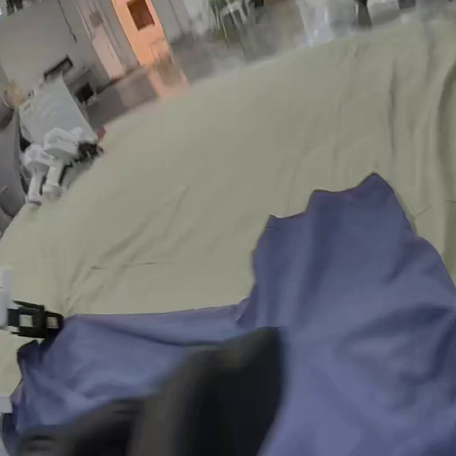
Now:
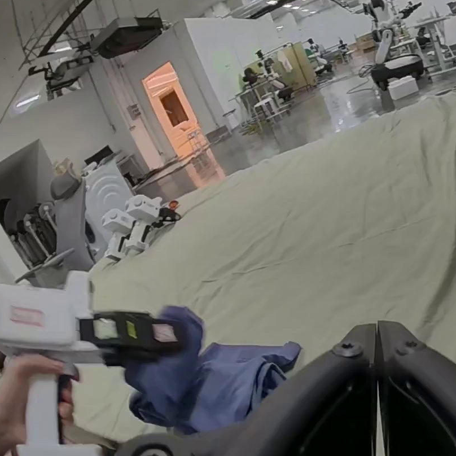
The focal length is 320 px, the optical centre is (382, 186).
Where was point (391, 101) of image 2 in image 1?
[368, 18]
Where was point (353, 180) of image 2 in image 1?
[287, 130]
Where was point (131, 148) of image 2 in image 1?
[91, 57]
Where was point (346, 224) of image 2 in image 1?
[260, 211]
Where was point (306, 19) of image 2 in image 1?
out of view
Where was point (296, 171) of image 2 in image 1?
[227, 103]
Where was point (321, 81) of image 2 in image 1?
out of view
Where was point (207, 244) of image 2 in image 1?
[109, 204]
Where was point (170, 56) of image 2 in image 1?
out of view
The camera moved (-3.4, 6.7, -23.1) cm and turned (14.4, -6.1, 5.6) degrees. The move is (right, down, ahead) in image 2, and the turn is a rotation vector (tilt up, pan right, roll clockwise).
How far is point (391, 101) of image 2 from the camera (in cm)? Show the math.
Same point in image 1: (368, 18)
Lens distortion: too large to triangulate
Depth ≈ 364.5 cm
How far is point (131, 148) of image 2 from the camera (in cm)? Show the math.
Same point in image 1: (91, 57)
Lens distortion: too large to triangulate
Depth ≈ 624.0 cm
